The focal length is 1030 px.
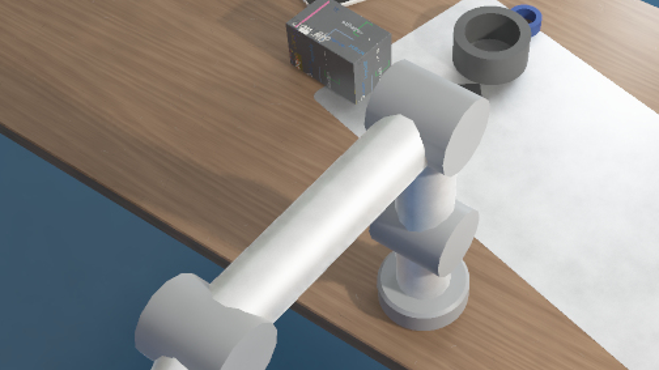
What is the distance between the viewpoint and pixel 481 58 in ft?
4.463

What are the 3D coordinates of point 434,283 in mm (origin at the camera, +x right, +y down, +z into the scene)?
(116, 108, 1122)

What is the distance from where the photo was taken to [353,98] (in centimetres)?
137.9

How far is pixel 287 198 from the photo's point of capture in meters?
1.293

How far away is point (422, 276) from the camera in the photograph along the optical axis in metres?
1.109

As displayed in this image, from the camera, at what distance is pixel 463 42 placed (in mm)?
1381

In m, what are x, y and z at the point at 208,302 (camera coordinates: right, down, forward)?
(-0.100, 0.097, 0.857)

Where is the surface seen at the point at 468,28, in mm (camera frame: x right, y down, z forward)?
(192, -217, 1417)

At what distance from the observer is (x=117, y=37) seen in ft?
4.902

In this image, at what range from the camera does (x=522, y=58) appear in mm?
1377

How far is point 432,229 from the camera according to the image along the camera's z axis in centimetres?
104.1

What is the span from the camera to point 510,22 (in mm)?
1411

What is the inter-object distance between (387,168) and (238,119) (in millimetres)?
508
